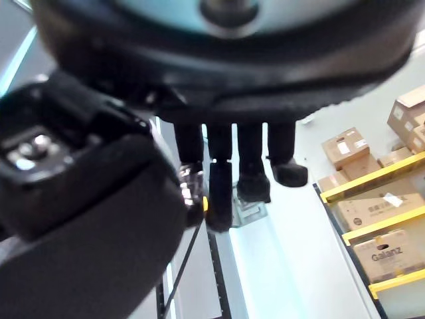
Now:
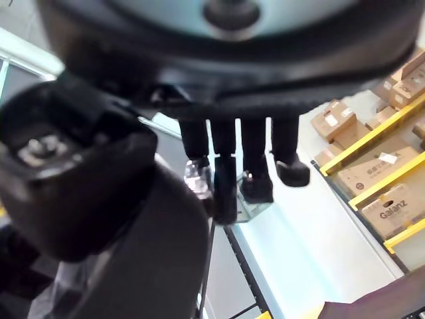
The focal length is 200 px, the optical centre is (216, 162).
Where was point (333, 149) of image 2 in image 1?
[339, 177]
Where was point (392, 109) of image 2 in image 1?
[409, 151]
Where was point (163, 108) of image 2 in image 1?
on the gripper
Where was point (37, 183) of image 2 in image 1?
on the gripper
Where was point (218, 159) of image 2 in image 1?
moved
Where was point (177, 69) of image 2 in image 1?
moved
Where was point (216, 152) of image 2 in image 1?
moved
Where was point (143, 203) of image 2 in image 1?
moved
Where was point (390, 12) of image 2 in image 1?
on the gripper
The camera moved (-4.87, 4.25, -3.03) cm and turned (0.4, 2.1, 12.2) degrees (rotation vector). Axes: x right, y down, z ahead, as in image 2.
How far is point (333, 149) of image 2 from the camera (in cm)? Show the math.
Match in image 1: (339, 177)
Lens distortion: small
With the camera's turn undone = (339, 177) rotated by (-0.4, -2.1, -12.2) degrees = (330, 153)
Shift in y = 153 - 149 = 4 px, too small to triangulate
Depth: about 167.8 cm
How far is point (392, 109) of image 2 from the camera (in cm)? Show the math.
Match in image 1: (409, 151)
Lens distortion: small
With the camera's turn undone = (409, 151) rotated by (-0.4, -2.1, -12.2) degrees = (389, 114)
Shift in y = 114 - 109 = 5 px, too small to triangulate
Depth: about 136.4 cm
